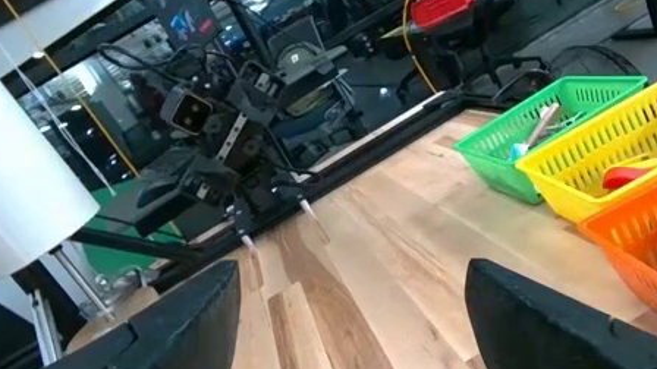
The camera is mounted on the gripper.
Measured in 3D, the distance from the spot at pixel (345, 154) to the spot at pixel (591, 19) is 3.38 meters.
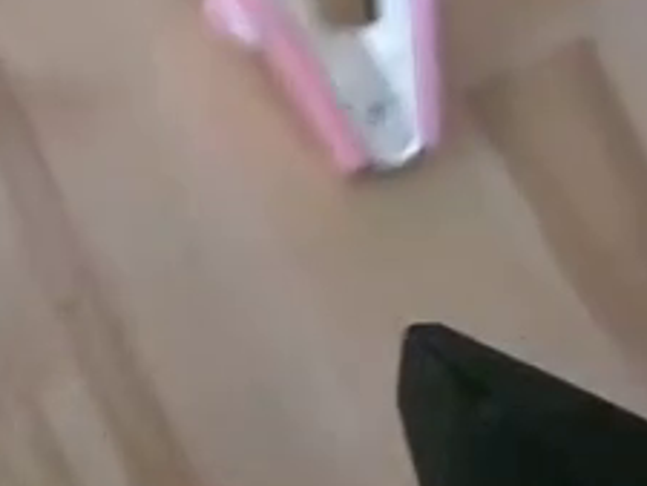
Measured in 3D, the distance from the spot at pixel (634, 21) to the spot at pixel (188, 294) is 0.11 meters.
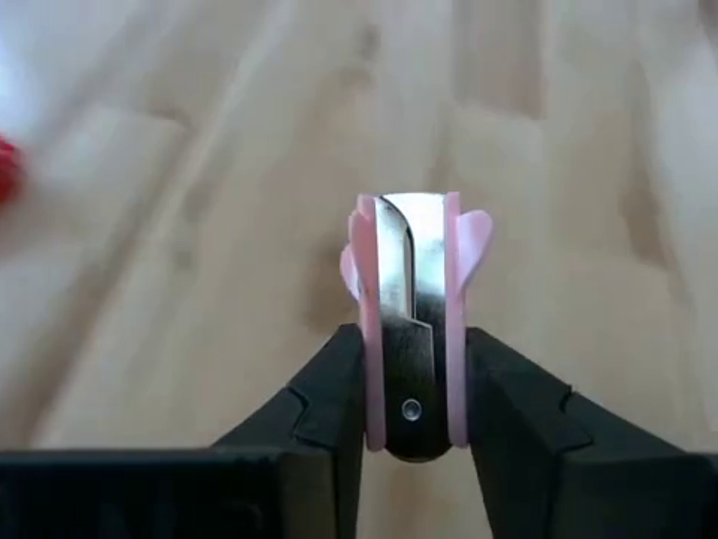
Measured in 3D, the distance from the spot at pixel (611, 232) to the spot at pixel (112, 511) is 0.18 meters.
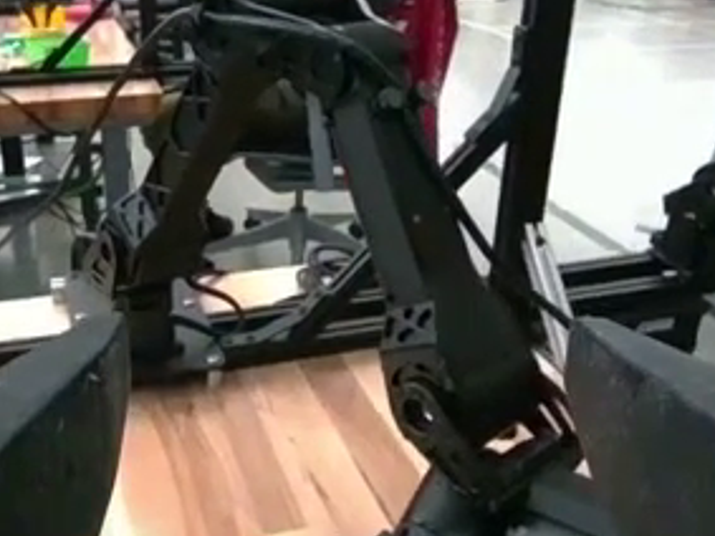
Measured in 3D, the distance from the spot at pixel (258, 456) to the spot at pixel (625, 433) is 0.58 meters.
